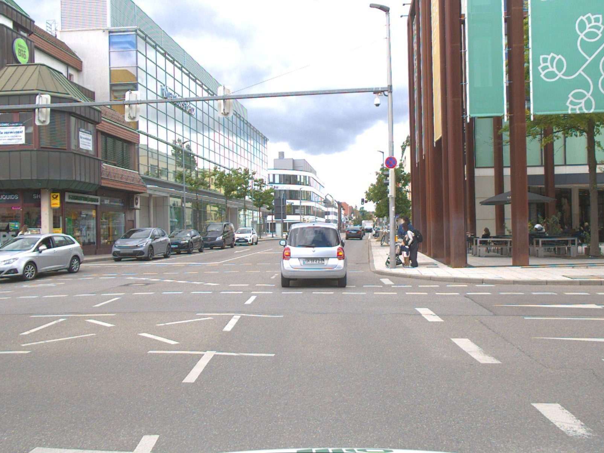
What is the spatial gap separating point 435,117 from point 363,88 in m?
5.87

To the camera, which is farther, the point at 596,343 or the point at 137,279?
the point at 137,279

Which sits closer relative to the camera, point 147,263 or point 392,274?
point 392,274

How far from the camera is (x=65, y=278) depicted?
2025cm

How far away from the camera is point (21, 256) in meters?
19.8

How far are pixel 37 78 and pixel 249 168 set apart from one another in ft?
136

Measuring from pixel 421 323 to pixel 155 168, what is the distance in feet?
149

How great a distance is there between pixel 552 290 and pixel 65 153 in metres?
23.9

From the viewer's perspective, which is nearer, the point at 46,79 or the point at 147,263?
the point at 147,263

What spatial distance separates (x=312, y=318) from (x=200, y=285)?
21.2ft

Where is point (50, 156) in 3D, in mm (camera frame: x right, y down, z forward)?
(-11986, -3208, 29287)

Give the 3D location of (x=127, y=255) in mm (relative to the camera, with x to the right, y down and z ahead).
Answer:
(-8272, 1294, 29077)

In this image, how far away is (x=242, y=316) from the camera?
10297 millimetres

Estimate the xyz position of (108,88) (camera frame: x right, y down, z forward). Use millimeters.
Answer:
(-15538, -10614, 49303)

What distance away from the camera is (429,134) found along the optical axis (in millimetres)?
27161

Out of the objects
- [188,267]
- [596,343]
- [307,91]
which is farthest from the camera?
[188,267]

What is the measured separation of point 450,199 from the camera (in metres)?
21.5

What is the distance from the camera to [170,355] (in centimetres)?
717

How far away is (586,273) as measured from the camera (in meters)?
16.2

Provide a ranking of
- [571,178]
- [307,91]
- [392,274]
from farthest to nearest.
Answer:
[571,178]
[307,91]
[392,274]

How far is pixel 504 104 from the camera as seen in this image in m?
19.6

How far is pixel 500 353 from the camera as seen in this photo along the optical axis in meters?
7.25

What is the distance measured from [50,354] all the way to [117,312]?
12.9 ft
